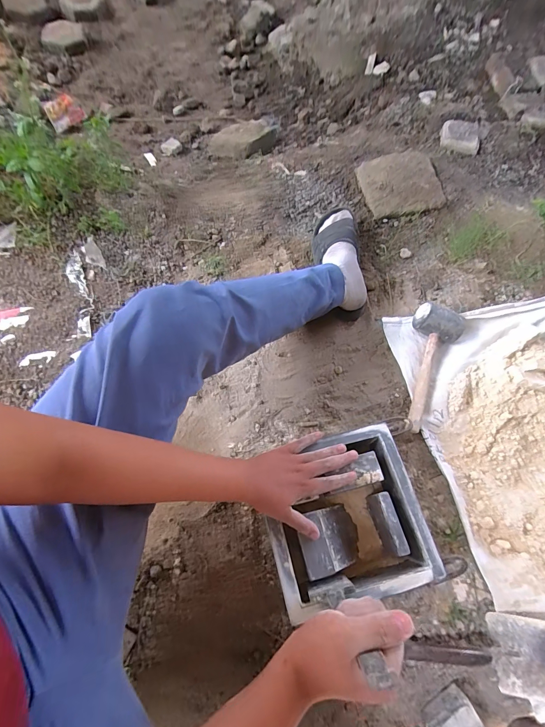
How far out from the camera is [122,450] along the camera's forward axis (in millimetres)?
349

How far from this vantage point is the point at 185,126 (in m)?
1.47

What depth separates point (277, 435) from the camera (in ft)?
2.27

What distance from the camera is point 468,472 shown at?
64.9 cm

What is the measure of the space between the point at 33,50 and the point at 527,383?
238.2cm

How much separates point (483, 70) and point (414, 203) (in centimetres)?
83.1

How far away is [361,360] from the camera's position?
2.535 ft

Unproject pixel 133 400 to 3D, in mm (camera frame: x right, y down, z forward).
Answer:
(-180, 49, 419)

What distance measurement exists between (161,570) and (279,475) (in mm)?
288

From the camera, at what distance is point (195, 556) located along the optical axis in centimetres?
57.5

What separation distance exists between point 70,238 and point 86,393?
2.113ft

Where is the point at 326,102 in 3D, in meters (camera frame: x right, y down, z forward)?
(0.241, -1.164, 1.509)

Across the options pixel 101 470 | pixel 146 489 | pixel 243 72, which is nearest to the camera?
pixel 101 470

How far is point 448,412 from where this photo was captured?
2.255 feet

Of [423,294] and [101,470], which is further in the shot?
[423,294]

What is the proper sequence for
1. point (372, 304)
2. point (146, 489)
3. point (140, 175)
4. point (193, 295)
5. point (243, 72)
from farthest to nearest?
1. point (243, 72)
2. point (140, 175)
3. point (372, 304)
4. point (193, 295)
5. point (146, 489)

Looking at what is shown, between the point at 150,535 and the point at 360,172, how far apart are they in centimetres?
105.0

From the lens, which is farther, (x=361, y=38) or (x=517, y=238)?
(x=361, y=38)

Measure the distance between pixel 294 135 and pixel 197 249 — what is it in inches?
35.13

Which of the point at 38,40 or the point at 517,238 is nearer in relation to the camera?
the point at 517,238

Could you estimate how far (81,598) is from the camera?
0.35 m

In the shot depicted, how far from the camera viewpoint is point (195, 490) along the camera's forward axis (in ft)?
1.35

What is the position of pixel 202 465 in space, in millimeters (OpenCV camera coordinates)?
(-90, 132, 414)
